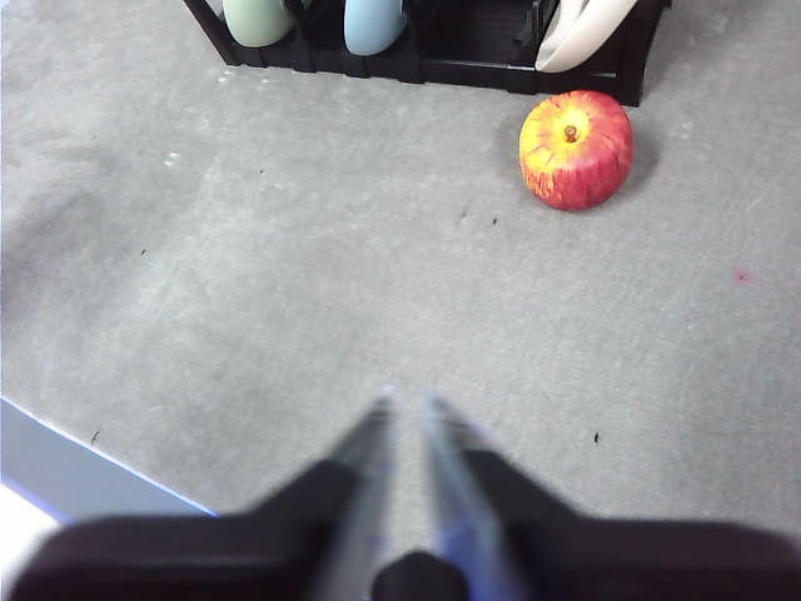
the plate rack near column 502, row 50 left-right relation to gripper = right
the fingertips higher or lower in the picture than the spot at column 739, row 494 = higher
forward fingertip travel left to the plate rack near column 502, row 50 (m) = 0.398
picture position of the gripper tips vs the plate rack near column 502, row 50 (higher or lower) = lower
